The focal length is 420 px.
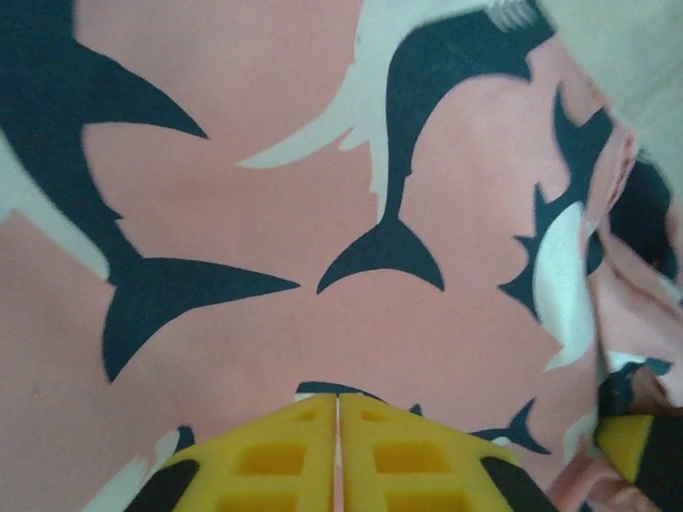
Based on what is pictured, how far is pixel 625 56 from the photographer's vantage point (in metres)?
0.21

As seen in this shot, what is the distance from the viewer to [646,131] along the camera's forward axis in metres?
0.23

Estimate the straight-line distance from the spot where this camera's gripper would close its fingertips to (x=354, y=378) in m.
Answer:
0.07

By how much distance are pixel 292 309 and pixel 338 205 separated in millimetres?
42

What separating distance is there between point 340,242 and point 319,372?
5.0 centimetres

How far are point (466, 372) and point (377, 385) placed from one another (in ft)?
0.15

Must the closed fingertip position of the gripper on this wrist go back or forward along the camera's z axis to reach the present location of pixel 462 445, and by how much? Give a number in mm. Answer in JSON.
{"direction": "back", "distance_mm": 25}

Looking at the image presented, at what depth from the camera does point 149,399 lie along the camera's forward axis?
0.14 m

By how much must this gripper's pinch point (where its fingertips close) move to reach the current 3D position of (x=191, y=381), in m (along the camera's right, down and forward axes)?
(-0.050, 0.008, 0.051)

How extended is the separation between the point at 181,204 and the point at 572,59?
0.19 metres

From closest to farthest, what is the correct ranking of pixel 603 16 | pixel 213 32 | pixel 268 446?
pixel 268 446 → pixel 213 32 → pixel 603 16

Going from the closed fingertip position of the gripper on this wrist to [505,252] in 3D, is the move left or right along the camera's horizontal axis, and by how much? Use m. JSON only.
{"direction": "right", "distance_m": 0.074}

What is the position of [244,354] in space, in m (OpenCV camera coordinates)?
(-0.032, 0.034, 0.148)

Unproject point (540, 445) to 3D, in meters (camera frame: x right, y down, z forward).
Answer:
(0.107, 0.098, 0.216)

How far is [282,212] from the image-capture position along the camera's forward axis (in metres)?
0.15

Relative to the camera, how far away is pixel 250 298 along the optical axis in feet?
0.48

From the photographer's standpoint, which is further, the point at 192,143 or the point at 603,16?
the point at 603,16

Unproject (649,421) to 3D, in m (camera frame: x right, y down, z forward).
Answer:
(0.158, 0.083, 0.209)

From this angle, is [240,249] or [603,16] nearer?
[240,249]

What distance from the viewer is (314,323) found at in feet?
0.52

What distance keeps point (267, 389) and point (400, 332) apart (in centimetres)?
5.8

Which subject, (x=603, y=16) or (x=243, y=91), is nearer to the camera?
(x=243, y=91)

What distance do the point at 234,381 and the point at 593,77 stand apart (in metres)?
0.22

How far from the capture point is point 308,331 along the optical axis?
6.17 inches

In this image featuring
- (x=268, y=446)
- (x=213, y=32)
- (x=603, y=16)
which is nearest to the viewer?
(x=268, y=446)

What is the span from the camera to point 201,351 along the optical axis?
144 mm

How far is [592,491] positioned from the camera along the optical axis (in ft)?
0.72
